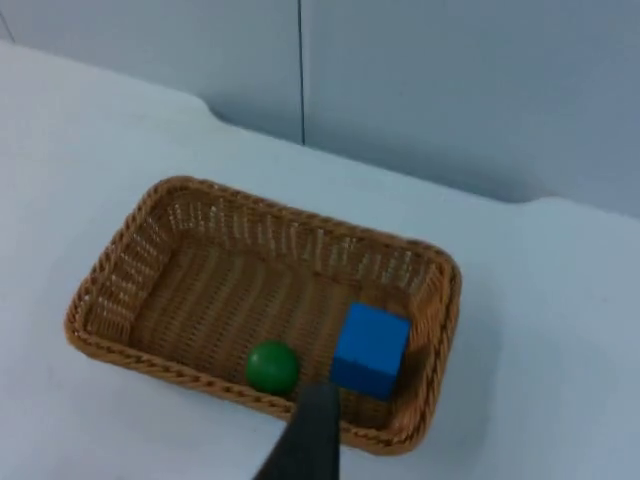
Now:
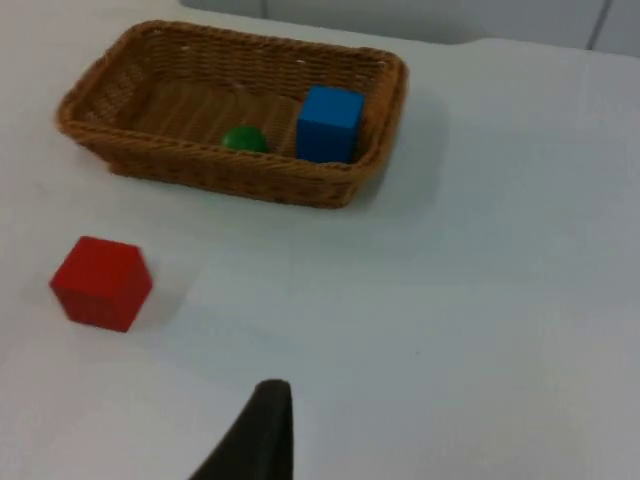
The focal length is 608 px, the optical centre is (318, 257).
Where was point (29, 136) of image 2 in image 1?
[38, 299]
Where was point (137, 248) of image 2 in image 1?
out of view
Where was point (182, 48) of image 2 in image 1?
[211, 208]
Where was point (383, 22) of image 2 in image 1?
[433, 161]
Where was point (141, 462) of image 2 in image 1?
out of view
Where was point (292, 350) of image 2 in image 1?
out of view
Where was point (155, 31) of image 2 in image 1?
[182, 191]
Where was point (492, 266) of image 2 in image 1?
out of view
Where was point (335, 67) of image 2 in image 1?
[379, 255]
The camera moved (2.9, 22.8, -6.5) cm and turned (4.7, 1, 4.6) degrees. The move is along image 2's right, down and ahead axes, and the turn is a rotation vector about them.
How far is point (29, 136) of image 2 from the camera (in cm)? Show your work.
Same point in image 1: (38, 299)
Lens distortion: small
With the camera's turn undone = (38, 299) rotated by (-4.7, -1, -4.6) degrees = (28, 373)
Parallax in y = 373 - 136 = 237 px
Pixels from centre = 373 - 257 = 116 px
Depth = (focal length * move down - pixels from centre * move ahead) / parallax = (608 * 22.8 - 116 * (-6.5)) / 237 = (13862.4 - (-754)) / 237 = 14616.4 / 237 = 61.7 cm
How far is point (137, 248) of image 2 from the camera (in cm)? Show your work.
Same point in image 1: out of view, so can't triangulate
Estimated depth: about 45.1 cm
